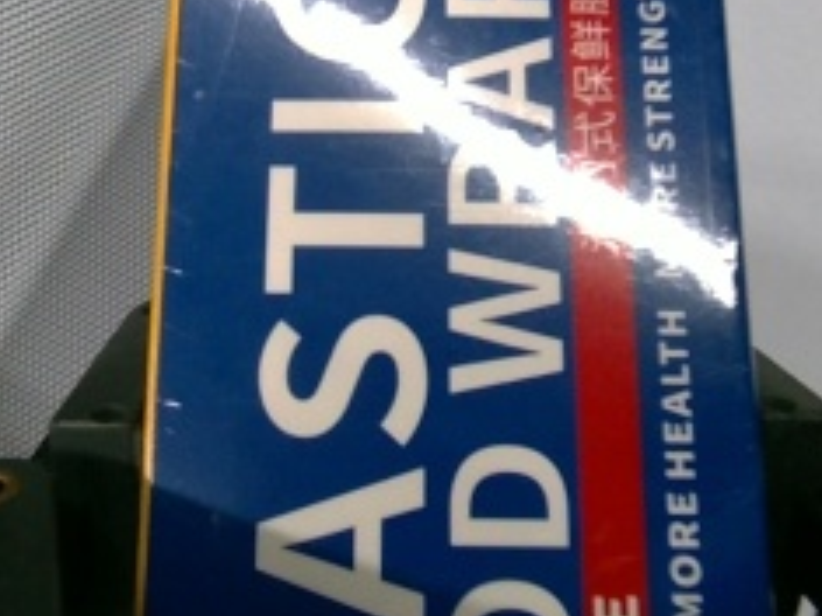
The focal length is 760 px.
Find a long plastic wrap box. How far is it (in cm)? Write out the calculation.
Position in the image: (445, 302)
Edges: (155, 287), (746, 287)
Span in pixels = 746 - 155 = 591 px
Actual span ~ 5.4 cm
Distance from the camera = focal length * actual span / span in pixels = 760 * 5.4 / 591 = 6.9 cm
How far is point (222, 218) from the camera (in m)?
0.072
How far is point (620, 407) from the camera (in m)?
0.067
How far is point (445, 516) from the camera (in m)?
0.067
